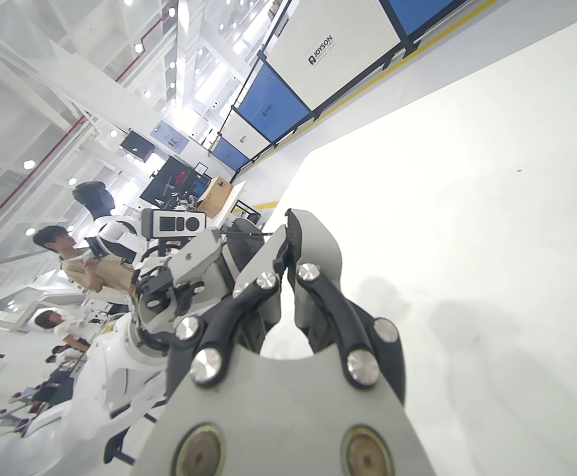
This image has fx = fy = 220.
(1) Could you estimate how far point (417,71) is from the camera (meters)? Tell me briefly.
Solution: Maybe 1.58 m.
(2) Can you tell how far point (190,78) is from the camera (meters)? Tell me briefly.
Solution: Somewhere near 4.47 m.
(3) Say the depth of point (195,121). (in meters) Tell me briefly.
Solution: Approximately 4.78 m.
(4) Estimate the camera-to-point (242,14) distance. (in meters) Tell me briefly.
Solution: 4.11 m.
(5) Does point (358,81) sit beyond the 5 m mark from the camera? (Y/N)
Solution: N
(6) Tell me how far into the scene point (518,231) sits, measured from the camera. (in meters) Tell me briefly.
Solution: Point (518,231) sits about 0.19 m away.
